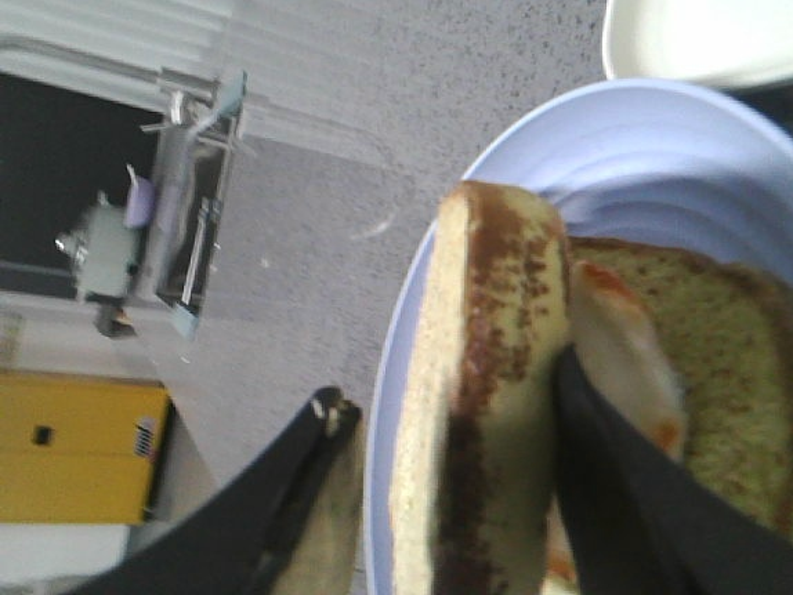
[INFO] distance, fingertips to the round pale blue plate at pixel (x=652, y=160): 12 cm.
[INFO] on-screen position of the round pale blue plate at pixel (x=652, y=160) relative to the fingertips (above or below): Above.
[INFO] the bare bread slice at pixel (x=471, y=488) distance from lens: 10 cm.
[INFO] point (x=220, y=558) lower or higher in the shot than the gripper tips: Lower.
